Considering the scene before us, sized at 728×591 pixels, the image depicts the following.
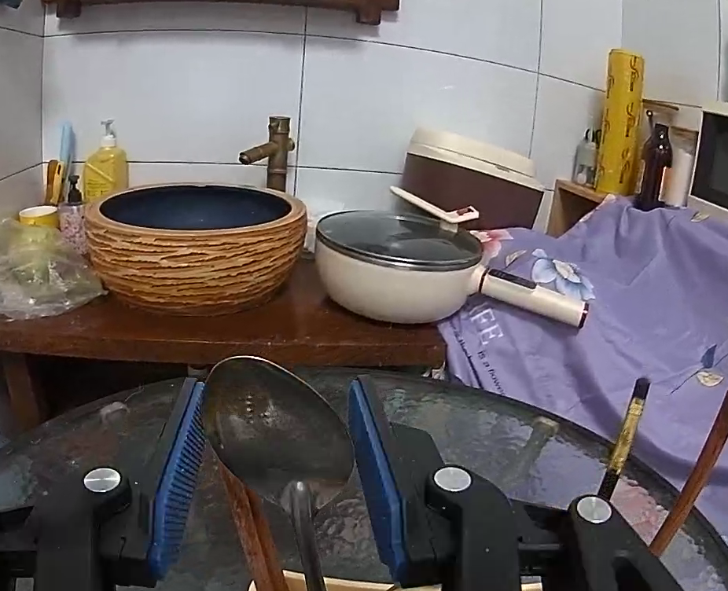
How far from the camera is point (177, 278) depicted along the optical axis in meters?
0.65

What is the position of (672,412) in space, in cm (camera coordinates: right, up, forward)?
(48.4, -18.3, 61.9)

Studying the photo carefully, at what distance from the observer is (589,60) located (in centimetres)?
110.7

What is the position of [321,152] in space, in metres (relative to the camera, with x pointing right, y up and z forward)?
(-0.091, 0.322, 1.050)

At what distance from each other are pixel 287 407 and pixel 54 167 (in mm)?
1010

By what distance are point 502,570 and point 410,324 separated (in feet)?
2.33

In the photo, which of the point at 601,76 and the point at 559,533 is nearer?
the point at 559,533

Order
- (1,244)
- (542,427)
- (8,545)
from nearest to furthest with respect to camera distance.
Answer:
(8,545) < (542,427) < (1,244)

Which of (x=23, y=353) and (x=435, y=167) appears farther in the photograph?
(x=435, y=167)

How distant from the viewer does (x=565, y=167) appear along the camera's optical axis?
1212mm

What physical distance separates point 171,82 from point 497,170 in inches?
27.91

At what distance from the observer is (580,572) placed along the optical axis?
0.202 feet

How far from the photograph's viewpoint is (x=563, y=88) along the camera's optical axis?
1122 mm

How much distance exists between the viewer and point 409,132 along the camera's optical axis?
3.541 feet

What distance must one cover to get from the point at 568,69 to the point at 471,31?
0.31 m

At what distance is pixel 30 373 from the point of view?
633 millimetres

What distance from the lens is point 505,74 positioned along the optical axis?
1.07m

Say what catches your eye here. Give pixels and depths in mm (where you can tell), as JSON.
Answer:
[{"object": "lidded pot", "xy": [400, 271], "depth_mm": 700}, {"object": "brown chopstick", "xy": [262, 554], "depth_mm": 169}, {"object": "woven basin", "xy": [196, 247], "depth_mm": 632}, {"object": "round glass table", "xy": [518, 444]}, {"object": "purple flowered cloth", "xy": [675, 302], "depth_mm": 772}, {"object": "metal spoon", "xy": [282, 436], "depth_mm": 120}]
